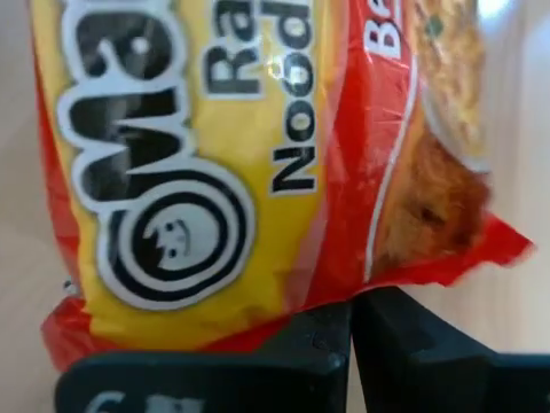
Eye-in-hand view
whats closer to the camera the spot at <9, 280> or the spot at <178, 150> The spot at <178, 150>.
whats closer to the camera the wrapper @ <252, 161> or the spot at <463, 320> The wrapper @ <252, 161>.
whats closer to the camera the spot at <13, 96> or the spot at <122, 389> The spot at <122, 389>.
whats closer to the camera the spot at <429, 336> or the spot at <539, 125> The spot at <429, 336>.
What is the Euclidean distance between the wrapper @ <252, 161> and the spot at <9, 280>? 0.081m.
